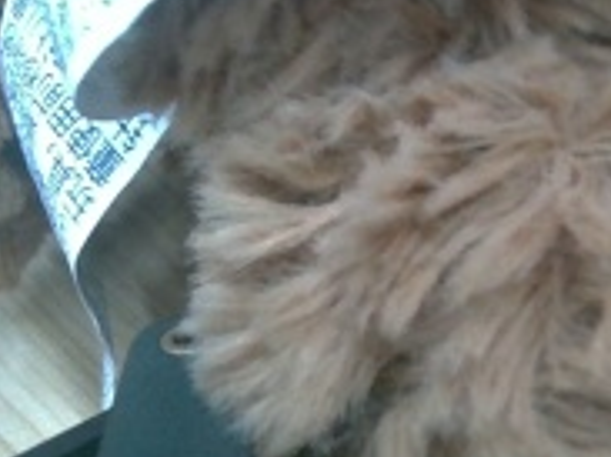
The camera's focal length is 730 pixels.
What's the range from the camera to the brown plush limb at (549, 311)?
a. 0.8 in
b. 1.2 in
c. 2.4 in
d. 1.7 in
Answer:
c
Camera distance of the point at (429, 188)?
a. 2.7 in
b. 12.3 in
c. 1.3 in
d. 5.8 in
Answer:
a
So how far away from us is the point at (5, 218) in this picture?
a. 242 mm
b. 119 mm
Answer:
b
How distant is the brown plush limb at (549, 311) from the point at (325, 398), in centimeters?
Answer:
2.1 cm.
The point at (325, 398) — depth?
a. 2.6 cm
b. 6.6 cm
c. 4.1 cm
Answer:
b
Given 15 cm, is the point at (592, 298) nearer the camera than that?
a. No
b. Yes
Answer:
b
